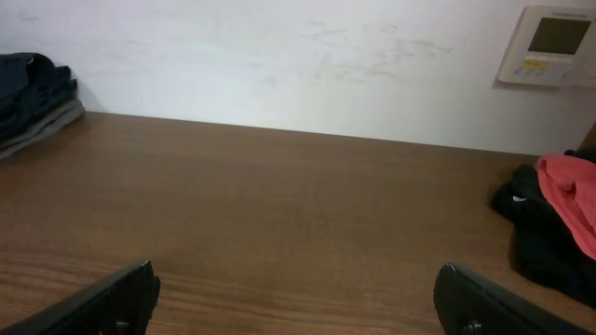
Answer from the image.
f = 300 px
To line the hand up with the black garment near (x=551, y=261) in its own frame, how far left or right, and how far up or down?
Right by 288 mm and down by 167 mm.
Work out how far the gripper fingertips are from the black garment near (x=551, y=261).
384 mm.
